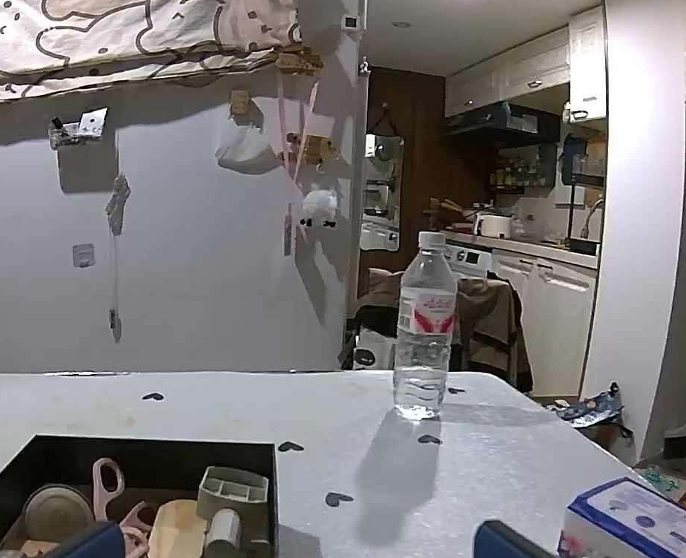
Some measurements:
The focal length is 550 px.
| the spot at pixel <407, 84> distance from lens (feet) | 11.5 |
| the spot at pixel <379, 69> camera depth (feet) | 11.3 |
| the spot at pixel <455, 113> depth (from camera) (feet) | 11.3 |
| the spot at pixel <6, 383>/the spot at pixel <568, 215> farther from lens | spot at pixel <568, 215> |
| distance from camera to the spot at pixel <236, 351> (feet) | 4.5 |
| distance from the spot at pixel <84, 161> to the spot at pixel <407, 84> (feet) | 8.8 |
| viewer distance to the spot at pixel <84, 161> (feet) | 4.0 |
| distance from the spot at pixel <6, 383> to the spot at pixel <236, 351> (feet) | 2.4 |
